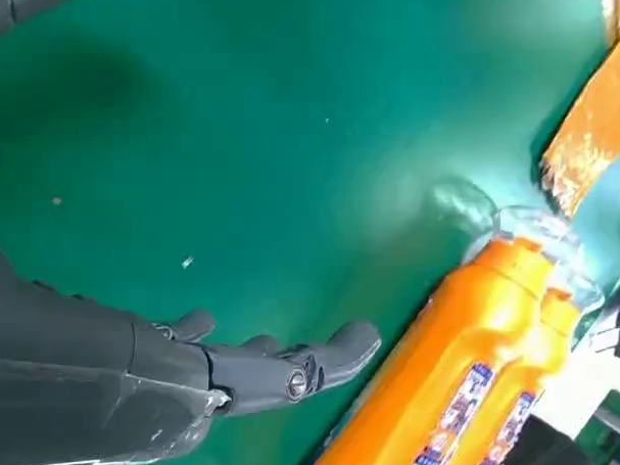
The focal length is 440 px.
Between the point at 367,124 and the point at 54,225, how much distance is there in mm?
158

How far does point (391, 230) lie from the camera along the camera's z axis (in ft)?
0.949

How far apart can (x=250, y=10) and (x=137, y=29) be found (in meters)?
0.046

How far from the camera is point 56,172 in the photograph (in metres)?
0.149

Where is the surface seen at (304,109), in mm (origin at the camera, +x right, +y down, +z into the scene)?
(-3, -57, 207)

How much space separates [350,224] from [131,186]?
132 millimetres

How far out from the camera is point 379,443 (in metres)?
0.294

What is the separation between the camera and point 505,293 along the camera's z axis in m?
0.310

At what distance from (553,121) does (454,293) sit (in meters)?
0.163

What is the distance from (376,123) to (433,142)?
0.180ft

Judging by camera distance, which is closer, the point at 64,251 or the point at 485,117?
the point at 64,251

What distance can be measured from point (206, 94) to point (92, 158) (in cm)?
5.1

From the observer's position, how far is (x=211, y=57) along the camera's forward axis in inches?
6.63

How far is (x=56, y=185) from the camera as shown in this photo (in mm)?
150

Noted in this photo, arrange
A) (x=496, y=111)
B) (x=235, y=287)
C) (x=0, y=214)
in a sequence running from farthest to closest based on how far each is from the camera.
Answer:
1. (x=496, y=111)
2. (x=235, y=287)
3. (x=0, y=214)

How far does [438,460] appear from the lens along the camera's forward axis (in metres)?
0.306

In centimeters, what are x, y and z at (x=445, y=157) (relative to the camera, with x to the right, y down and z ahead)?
(8.6, -4.8, 29.3)

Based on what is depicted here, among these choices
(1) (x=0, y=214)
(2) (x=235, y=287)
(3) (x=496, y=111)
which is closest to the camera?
(1) (x=0, y=214)

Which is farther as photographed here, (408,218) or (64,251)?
(408,218)

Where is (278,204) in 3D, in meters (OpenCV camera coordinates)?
(-0.016, -0.014, 0.221)

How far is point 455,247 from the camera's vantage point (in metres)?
0.351

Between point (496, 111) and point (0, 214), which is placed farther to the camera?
point (496, 111)

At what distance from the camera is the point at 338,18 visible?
0.199 meters
